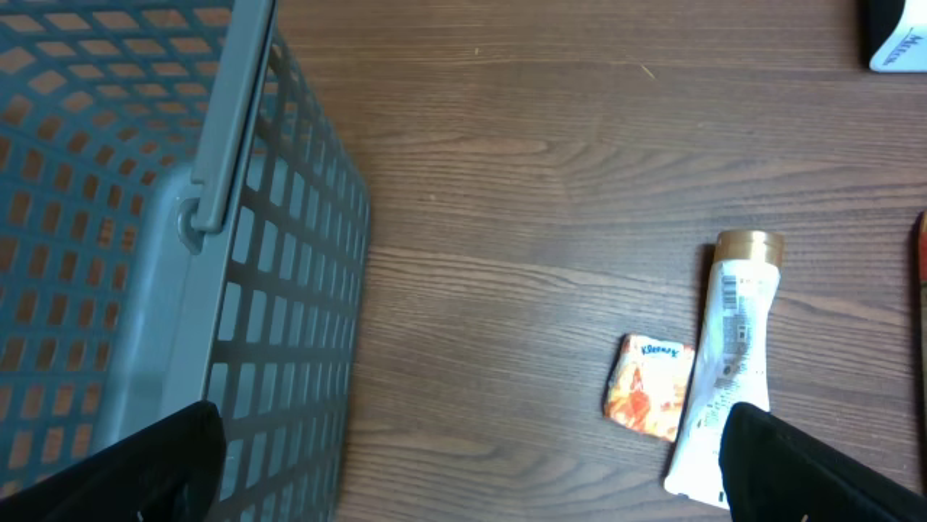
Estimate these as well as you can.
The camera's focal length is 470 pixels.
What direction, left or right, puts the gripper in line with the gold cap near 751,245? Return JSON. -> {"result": "right"}
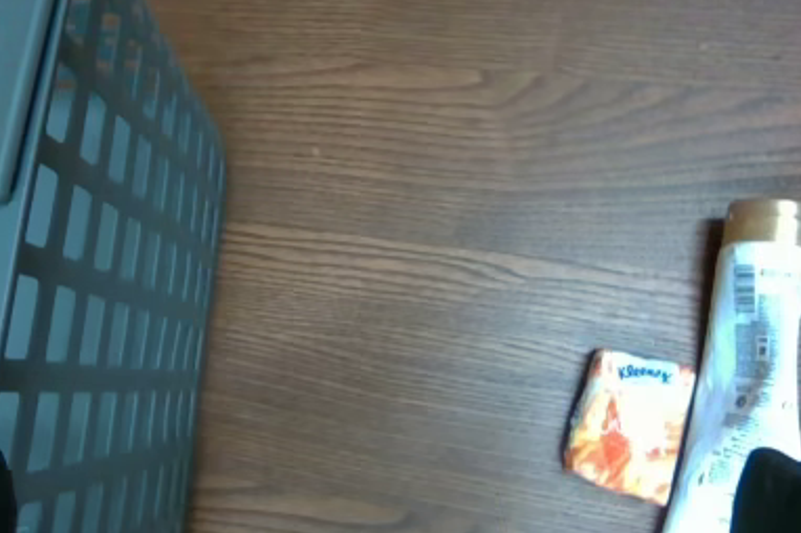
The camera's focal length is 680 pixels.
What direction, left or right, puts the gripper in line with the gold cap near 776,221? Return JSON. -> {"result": "right"}
